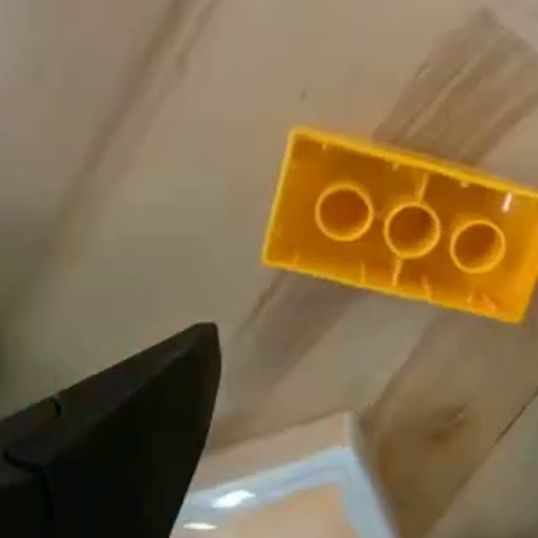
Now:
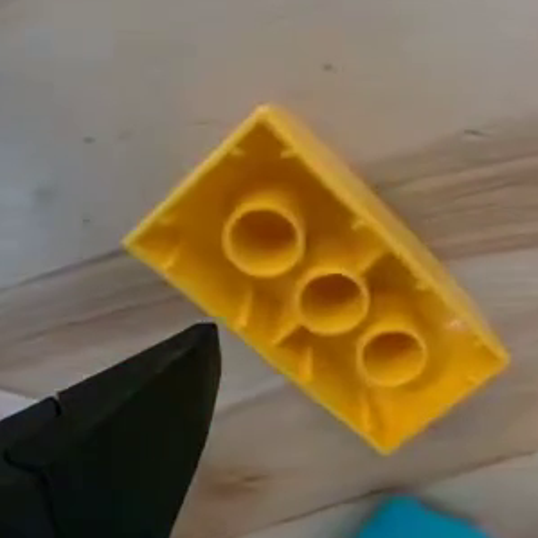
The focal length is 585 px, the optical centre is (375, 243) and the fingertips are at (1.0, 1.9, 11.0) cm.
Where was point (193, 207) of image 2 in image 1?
[289, 215]
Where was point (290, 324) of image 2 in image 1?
[398, 262]
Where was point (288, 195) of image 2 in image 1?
[344, 174]
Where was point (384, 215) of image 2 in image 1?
[409, 152]
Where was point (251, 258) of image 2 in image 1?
[344, 229]
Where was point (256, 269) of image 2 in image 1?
[351, 235]
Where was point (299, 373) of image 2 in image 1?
[425, 293]
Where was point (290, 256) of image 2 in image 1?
[367, 214]
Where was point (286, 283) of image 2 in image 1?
[377, 234]
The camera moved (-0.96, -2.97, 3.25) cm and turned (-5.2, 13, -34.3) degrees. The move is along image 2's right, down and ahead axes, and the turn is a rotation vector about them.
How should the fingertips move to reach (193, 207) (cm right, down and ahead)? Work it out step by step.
Same point in image 1: (289, 215)
Lens distortion: small
Corrected for the turn = (289, 215) rotated by (5.2, -13, 34.3) degrees = (202, 74)
Disparity in y = 74 - 207 = -133 px
Pixels from centre = 74 - 243 = -169 px
Depth = (focal length * move down - pixels from centre * move ahead) / disparity = (585 * (-2.97) - (-169) * 3.25) / (-133) = (-1737.45 - (-549.25)) / (-133) = -1188.2 / (-133) = 8.9 cm
Right of the camera = (x - centre x) * depth / focal length = (193 - 375) * 8.9 / 585 = -2.8 cm
Down from the camera = (y - centre y) * depth / focal length = (207 - 243) * 8.9 / 585 = -0.5 cm
From the fingertips = (right, down, depth) - fingertips = (-2.8, -0.5, 8.9) - (1.0, 1.9, 11.0) = (-3.8, -2.4, -2.1) cm
Between the fingers? no
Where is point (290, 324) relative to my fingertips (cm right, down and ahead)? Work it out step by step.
Same point in image 1: (398, 262)
Lens distortion: small
Corrected for the turn = (398, 262) rotated by (5.2, -13, 34.3) degrees = (272, 182)
Disparity in y = 182 - 324 = -142 px
Pixels from centre = 182 - 243 = -61 px
Depth = (focal length * move down - pixels from centre * move ahead) / disparity = (585 * (-2.97) - (-61) * 3.25) / (-142) = (-1737.45 - (-198.25)) / (-142) = -1539.2 / (-142) = 10.8 cm
Right of the camera = (x - centre x) * depth / focal length = (290 - 375) * 10.8 / 585 = -1.6 cm
Down from the camera = (y - centre y) * depth / focal length = (324 - 243) * 10.8 / 585 = 1.5 cm
From the fingertips = (right, down, depth) - fingertips = (-1.6, 1.5, 10.8) - (1.0, 1.9, 11.0) = (-2.6, -0.4, -0.2) cm
Between the fingers? maybe
